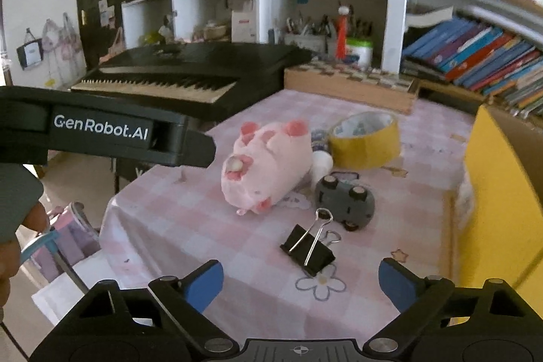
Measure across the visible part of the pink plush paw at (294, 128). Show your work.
Real span ≈ 2.3 cm
Edge pixels: (284, 128), (307, 128)
Span in pixels = 307 − 284 = 23 px
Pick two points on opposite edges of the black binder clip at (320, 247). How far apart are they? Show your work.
Real span ≈ 3.5 cm
Edge pixels: (305, 229), (332, 261)
Span in pixels = √((332 − 305)² + (261 − 229)²) = 42 px
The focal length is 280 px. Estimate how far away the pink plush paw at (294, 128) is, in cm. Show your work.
Depth = focal length × real span ÷ span in pixels = 280 × 2.3 ÷ 23 = 28.0 cm
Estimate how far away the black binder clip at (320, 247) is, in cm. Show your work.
Depth = focal length × real span ÷ span in pixels = 280 × 3.5 ÷ 42 = 23.3 cm
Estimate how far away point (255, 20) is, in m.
0.763
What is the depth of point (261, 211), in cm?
26.1
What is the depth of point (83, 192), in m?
1.313
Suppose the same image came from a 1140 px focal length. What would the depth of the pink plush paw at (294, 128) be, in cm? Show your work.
Depth = focal length × real span ÷ span in pixels = 1140 × 2.3 ÷ 23 = 114.0 cm
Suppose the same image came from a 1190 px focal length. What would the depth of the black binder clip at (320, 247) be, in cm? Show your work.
Depth = focal length × real span ÷ span in pixels = 1190 × 3.5 ÷ 42 = 99.2 cm
